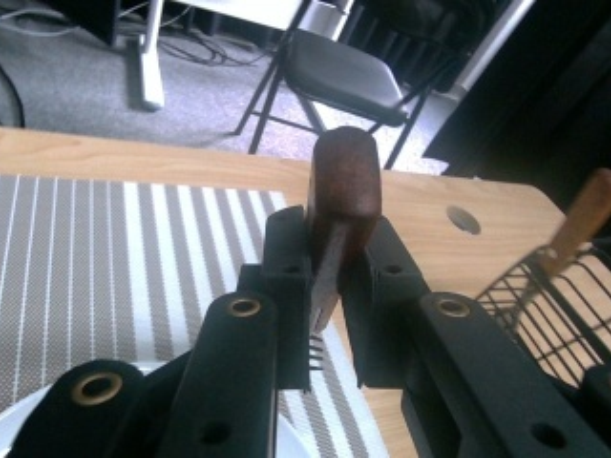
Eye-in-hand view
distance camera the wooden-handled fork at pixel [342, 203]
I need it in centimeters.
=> 8 centimeters
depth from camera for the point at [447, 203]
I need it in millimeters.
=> 539 millimeters
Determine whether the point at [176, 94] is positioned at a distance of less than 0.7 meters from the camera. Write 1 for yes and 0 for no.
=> 0
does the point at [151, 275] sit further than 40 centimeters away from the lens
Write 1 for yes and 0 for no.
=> 0
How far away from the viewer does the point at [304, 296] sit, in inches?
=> 3 inches
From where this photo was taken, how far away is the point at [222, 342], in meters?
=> 0.06 meters
